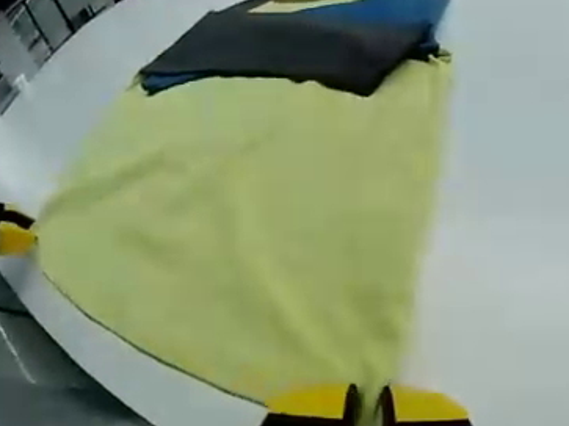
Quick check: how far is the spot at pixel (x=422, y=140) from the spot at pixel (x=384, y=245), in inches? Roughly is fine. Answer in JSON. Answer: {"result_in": 3}
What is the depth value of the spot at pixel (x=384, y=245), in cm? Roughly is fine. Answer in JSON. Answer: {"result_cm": 14}
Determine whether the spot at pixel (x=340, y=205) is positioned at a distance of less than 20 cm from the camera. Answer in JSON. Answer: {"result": true}
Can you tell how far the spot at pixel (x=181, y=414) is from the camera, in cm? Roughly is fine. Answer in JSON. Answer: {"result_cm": 13}
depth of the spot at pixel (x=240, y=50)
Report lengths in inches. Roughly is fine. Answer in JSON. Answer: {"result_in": 11}
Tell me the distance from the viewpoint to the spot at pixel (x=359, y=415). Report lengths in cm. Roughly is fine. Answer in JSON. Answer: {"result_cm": 11}
